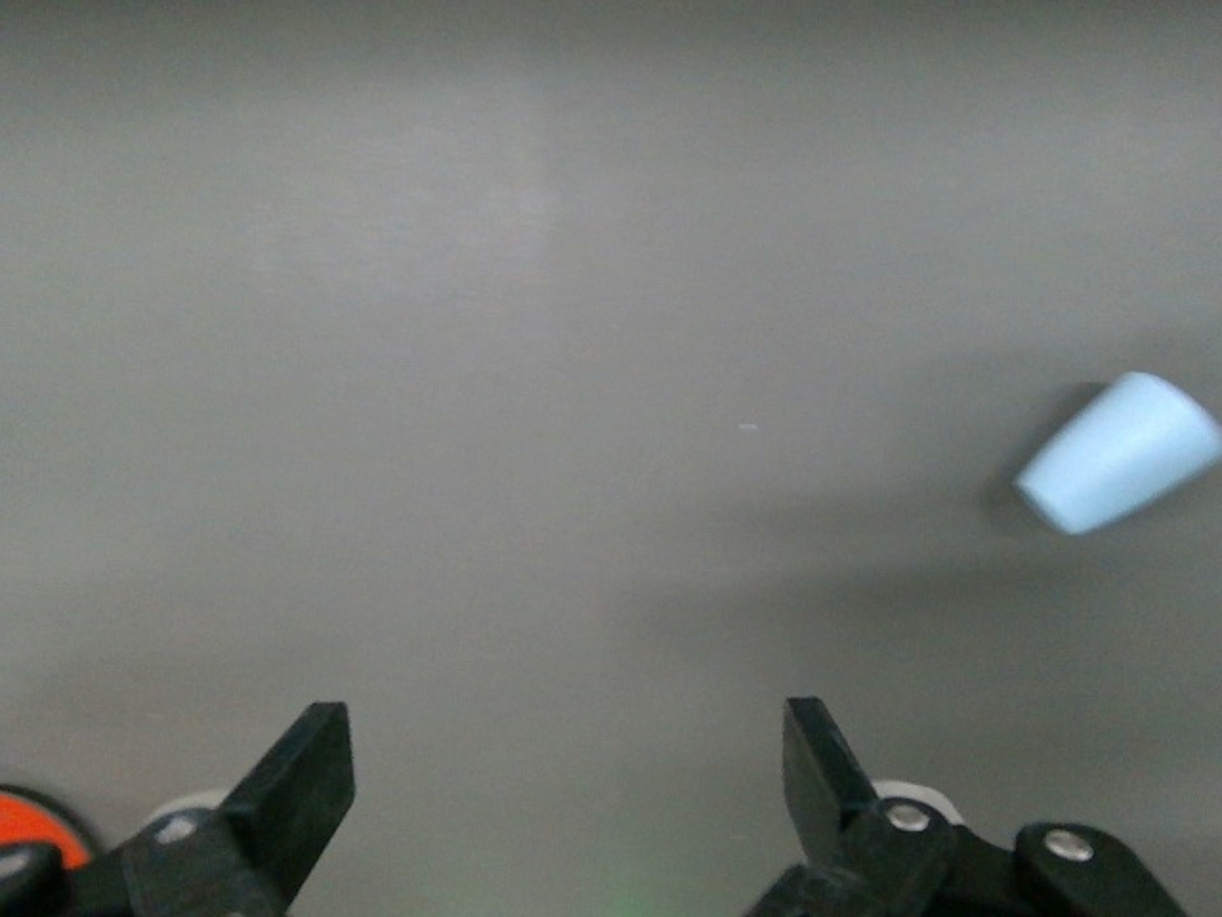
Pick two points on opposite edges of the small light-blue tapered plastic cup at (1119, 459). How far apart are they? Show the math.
Actual size ≈ 7.4 cm
Edges: (1079, 413), (1153, 497)
Size in pixels = √((1153 - 1079)² + (497 - 413)²) = 112 px
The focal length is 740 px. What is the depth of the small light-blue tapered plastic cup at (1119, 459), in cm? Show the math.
Distance = focal length · actual size / size in pixels = 740 · 7.4 / 112 = 48.9 cm
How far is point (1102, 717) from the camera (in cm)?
59.6
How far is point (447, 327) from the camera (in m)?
0.545
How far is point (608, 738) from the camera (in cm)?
61.0
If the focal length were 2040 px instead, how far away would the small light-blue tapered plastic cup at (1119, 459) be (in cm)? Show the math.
Distance = focal length · actual size / size in pixels = 2040 · 7.4 / 112 = 134.8 cm
